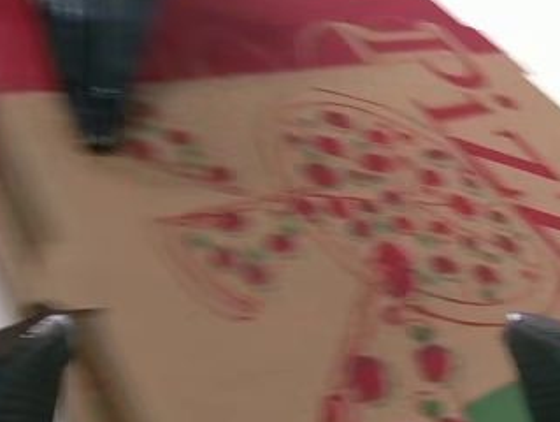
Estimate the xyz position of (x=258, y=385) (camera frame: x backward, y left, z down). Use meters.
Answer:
(-0.138, 0.004, 0.036)

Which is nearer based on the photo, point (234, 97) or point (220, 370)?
point (220, 370)

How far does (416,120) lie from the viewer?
0.245 metres

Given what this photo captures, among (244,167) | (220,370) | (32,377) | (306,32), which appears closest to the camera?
(32,377)

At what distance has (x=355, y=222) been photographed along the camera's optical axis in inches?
7.71

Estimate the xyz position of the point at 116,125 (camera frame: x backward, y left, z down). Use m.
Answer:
(-0.170, 0.041, -0.021)

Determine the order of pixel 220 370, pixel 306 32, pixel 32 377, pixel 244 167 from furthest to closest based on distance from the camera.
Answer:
1. pixel 306 32
2. pixel 244 167
3. pixel 220 370
4. pixel 32 377

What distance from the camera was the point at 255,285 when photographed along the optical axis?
163mm

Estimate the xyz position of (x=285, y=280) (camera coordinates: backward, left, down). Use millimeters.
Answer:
(-169, -1, 17)

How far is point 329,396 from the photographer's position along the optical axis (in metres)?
0.144

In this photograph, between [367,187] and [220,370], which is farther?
[367,187]

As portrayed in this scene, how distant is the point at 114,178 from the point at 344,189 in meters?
0.069

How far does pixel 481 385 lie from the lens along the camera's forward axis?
158mm

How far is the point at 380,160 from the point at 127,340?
112 millimetres

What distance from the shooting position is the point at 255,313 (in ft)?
0.511

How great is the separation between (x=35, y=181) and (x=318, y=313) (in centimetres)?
7.4

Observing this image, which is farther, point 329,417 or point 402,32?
point 402,32

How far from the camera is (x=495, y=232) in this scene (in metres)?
0.214

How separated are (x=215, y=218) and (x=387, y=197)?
0.060 m

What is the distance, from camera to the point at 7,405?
72 mm

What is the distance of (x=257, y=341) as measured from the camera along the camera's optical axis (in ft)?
0.488

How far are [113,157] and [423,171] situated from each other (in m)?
0.103

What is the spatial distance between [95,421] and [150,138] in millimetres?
77
